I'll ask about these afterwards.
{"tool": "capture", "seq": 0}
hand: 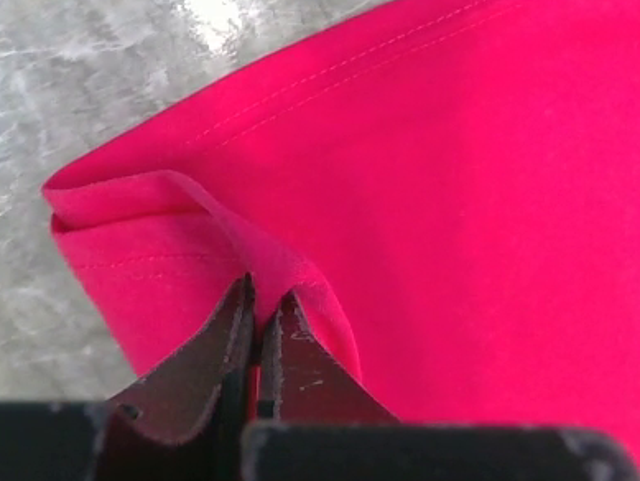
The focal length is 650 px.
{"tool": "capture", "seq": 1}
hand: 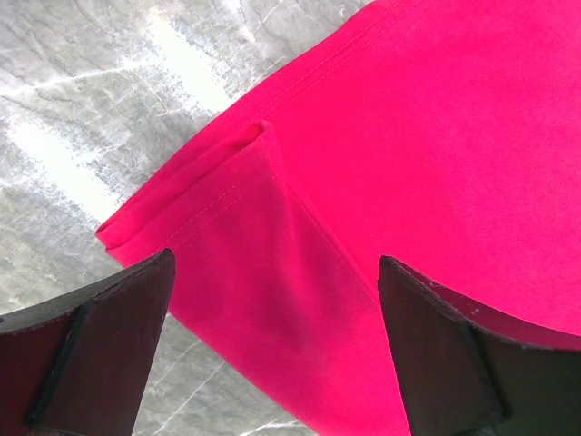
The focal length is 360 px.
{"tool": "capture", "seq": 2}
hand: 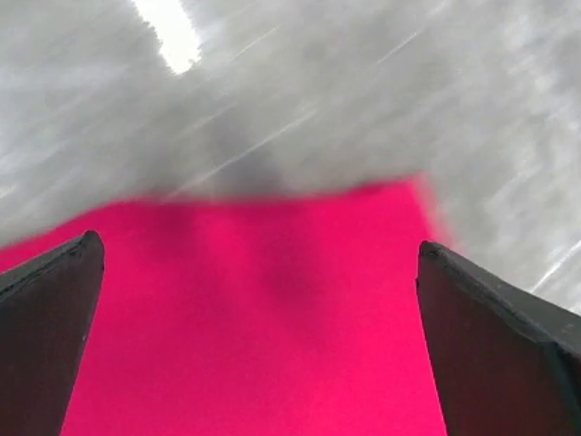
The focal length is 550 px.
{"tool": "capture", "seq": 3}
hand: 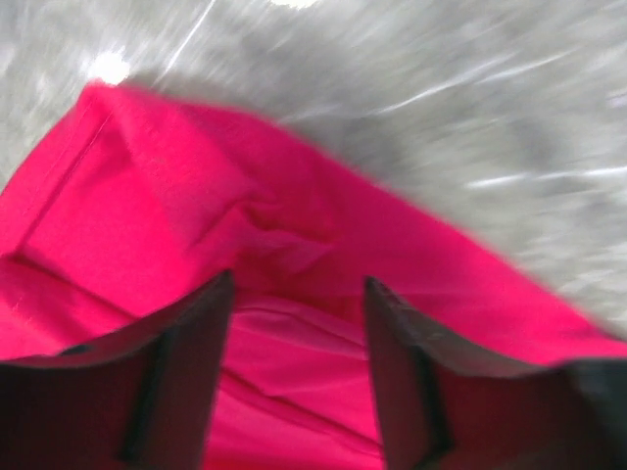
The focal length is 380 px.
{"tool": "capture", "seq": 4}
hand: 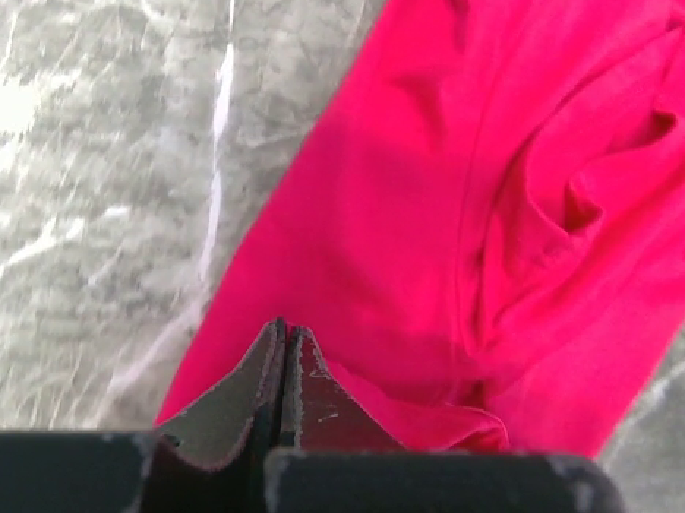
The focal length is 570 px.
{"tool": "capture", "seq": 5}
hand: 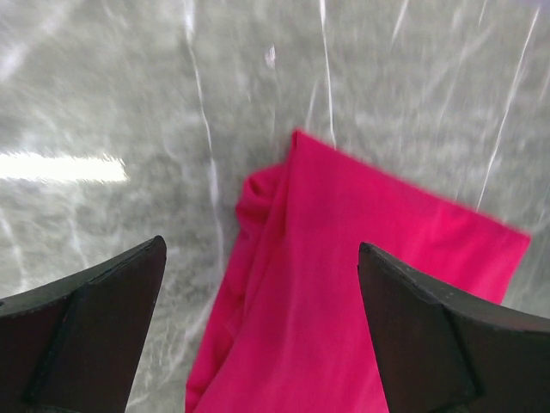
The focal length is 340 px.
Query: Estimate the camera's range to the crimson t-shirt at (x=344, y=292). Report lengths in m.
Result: The z-distance from the camera to the crimson t-shirt at (x=344, y=292) is 0.255 m.
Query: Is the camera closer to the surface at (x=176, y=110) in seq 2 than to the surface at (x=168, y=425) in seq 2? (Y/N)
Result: Y
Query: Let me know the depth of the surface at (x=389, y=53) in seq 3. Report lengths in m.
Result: From where the picture was taken, the surface at (x=389, y=53) in seq 3 is about 0.140 m away.
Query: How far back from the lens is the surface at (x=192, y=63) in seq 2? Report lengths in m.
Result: The surface at (x=192, y=63) in seq 2 sits 0.241 m from the camera.
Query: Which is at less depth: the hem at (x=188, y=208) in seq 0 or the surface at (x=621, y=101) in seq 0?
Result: Between the hem at (x=188, y=208) in seq 0 and the surface at (x=621, y=101) in seq 0, the one closer to the camera is the hem at (x=188, y=208) in seq 0.
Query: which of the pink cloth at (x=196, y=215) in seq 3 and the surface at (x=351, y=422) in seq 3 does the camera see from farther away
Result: Of the pink cloth at (x=196, y=215) in seq 3 and the surface at (x=351, y=422) in seq 3, the one sitting further away is the surface at (x=351, y=422) in seq 3.
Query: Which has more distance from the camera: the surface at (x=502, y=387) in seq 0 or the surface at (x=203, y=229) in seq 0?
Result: Seen from the camera, of the surface at (x=203, y=229) in seq 0 and the surface at (x=502, y=387) in seq 0 the further one is the surface at (x=502, y=387) in seq 0.
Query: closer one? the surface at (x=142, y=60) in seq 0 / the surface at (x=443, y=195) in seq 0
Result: Out of the surface at (x=142, y=60) in seq 0 and the surface at (x=443, y=195) in seq 0, closest to the camera is the surface at (x=142, y=60) in seq 0.
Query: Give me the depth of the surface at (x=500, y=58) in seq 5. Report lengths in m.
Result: The surface at (x=500, y=58) in seq 5 sits 0.316 m from the camera.
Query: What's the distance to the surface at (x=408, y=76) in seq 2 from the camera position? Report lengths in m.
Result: Measured from the camera, the surface at (x=408, y=76) in seq 2 is 0.272 m away.
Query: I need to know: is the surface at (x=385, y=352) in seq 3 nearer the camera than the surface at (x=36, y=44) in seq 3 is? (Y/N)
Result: Y
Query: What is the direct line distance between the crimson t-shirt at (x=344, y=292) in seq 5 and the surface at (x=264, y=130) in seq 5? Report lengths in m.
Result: The vector from the crimson t-shirt at (x=344, y=292) in seq 5 to the surface at (x=264, y=130) in seq 5 has a length of 0.135 m.
